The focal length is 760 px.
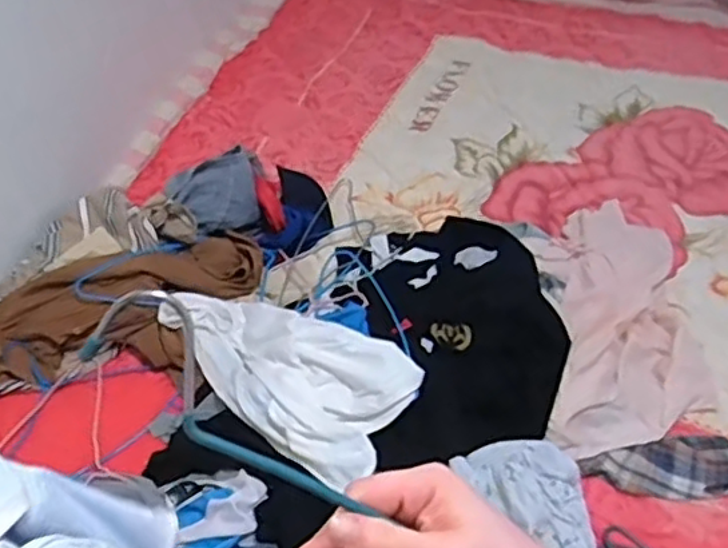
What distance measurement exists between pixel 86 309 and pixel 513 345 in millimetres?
698

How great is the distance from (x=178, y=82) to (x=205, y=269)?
0.621m

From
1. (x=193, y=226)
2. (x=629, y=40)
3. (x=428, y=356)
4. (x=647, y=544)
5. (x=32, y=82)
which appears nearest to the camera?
(x=647, y=544)

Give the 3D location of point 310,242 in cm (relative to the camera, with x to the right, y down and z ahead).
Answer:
(-10.4, -6.0, 146.8)

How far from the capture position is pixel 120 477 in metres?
1.091

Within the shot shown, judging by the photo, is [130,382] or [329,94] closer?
[130,382]

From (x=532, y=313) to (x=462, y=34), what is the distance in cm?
101.2

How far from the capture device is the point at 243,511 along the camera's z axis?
98.6 cm

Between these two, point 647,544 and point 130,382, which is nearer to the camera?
point 647,544

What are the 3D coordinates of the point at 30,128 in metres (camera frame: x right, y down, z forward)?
(-0.665, -0.288, 1.487)

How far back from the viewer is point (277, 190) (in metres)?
1.412

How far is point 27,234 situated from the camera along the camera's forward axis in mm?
1478

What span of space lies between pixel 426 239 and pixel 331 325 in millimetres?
343

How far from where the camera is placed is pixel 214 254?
133.6cm

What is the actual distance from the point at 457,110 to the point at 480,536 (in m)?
1.476

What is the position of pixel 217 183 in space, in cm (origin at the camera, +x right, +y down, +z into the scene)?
(-26.8, -16.4, 137.3)

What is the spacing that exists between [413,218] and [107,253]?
59.5 centimetres

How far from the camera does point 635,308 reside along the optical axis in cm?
124.8

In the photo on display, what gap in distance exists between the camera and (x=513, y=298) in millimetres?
1251

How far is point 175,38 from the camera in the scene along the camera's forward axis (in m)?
1.758

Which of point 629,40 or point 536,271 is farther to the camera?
point 629,40

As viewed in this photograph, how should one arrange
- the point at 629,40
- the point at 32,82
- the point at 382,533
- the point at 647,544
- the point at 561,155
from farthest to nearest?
the point at 629,40, the point at 561,155, the point at 32,82, the point at 647,544, the point at 382,533

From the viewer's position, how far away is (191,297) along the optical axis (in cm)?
126.6
